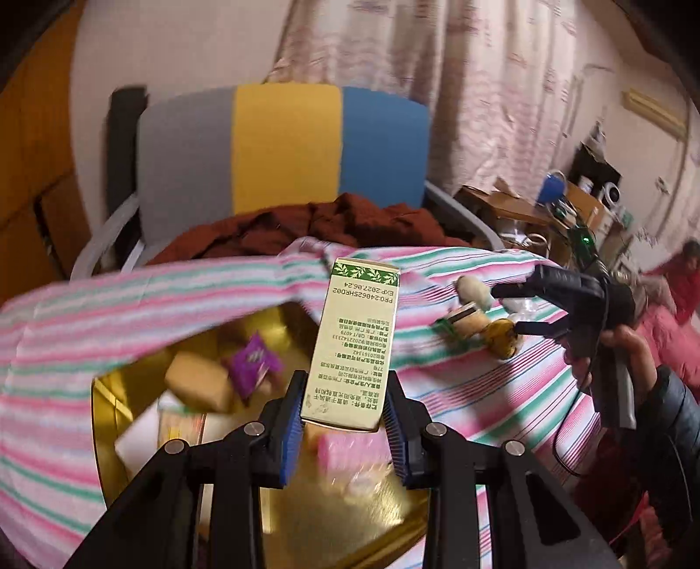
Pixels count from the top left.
Going straight from the striped cloth at [459, 394] to the gold tin at [333, 517] covers 21.0 cm.
Relative to the camera, the striped cloth at [459, 394] sits at a depth of 30.7 cm.
Between the point at [287, 229] and the gold tin at [333, 517], the one that lies farther from the camera is the point at [287, 229].
The distance from the camera to the point at [519, 208] is 101.6 cm.
The point at [401, 105] has a depth from the camera of 82.0 cm.
The camera is separated from the point at [409, 355] by 34.5 cm.
The point at [138, 398] appears at a camera distance of 24.0 cm.
